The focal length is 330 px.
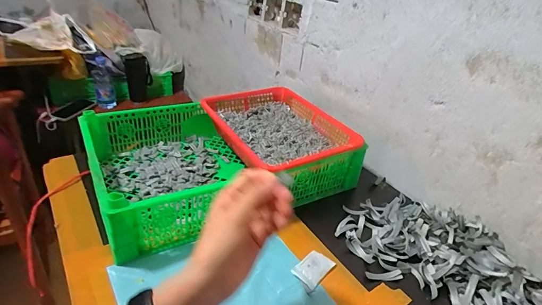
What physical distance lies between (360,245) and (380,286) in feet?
0.23

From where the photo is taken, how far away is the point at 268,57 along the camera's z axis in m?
1.01

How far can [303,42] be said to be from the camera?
2.782ft

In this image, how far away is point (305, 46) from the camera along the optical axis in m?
0.85

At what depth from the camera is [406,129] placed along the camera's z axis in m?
0.66

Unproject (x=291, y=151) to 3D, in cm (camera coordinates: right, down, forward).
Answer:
(4.2, -0.3, 67.8)

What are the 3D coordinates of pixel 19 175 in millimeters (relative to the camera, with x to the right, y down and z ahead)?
(-761, 70, 1006)

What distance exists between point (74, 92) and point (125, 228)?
108.2 centimetres

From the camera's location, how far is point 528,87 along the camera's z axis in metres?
0.48

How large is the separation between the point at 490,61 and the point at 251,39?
70.1 cm

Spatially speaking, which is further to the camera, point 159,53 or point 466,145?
point 159,53

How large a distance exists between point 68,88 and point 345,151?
115.8 cm

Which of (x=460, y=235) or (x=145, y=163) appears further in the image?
(x=145, y=163)

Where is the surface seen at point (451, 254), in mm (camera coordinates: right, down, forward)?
(278, 157, 510)

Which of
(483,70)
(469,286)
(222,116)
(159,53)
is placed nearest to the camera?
(469,286)

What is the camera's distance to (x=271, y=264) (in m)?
0.48

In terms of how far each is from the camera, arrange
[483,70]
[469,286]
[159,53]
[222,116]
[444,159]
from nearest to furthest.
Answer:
[469,286]
[483,70]
[444,159]
[222,116]
[159,53]

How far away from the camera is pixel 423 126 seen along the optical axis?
2.064 ft

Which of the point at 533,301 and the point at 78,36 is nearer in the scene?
the point at 533,301

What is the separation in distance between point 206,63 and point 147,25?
25.25 inches

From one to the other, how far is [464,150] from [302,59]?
452 millimetres

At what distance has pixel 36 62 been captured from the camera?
1084mm

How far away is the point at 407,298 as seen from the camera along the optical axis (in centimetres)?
47.2
